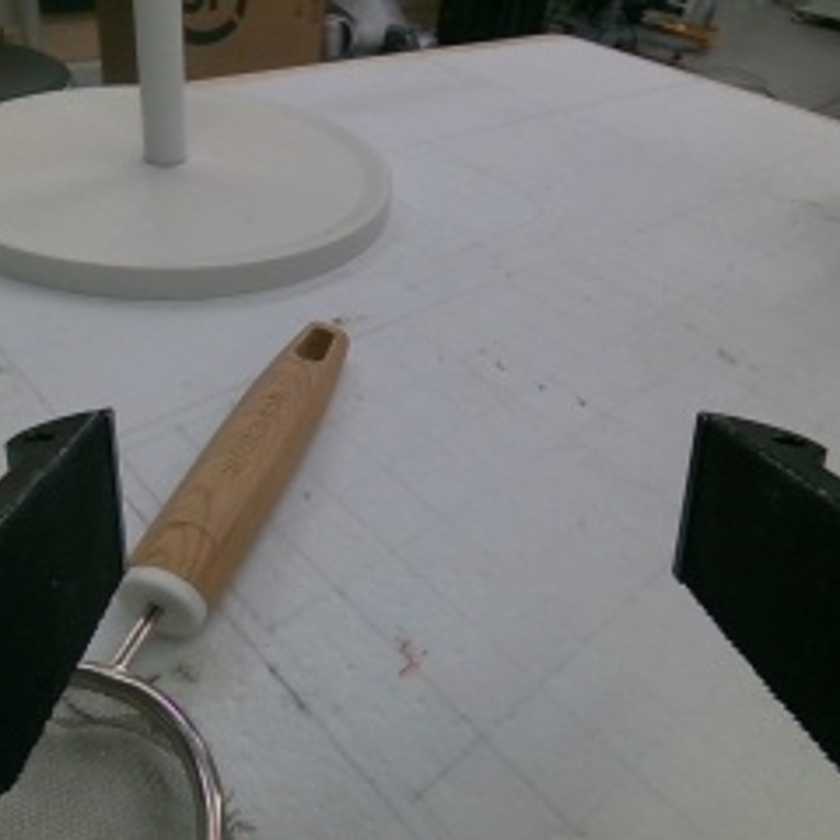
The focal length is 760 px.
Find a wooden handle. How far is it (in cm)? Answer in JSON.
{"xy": [201, 533], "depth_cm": 16.8}
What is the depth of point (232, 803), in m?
0.143
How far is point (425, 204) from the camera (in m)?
0.363
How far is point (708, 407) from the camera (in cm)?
25.9
